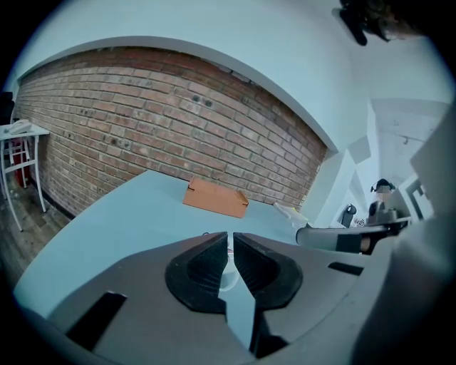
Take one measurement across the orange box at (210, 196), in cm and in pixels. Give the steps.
Real span ≈ 23.5 cm
Edge pixels: (186, 189), (246, 208)
Span in the image = sqrt((246 - 186)^2 + (208 - 189)^2) = 63 px
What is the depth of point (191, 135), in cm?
51.6
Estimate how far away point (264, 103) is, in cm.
54.8
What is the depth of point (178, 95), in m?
0.434
